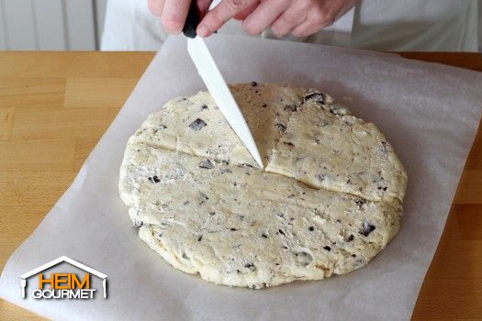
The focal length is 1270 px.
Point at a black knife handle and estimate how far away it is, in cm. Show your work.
Location: (192, 21)
Opposite edges: (188, 37), (194, 1)
Apparent size = √((194 - 188)² + (37 - 1)²) = 36 px
Physical size ≈ 3.5 cm
Depth = focal length × physical size / apparent size = 1270 × 3.5 / 36 = 123.5 cm
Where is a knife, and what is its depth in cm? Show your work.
Location: (218, 84)
Opposite edges: (190, 7), (260, 167)
Apparent size = √((260 - 190)² + (167 - 7)²) = 175 px
Physical size ≈ 16.6 cm
Depth = focal length × physical size / apparent size = 1270 × 16.6 / 175 = 120.5 cm
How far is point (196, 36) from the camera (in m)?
1.217
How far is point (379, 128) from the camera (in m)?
1.256
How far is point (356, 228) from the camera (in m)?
1.141
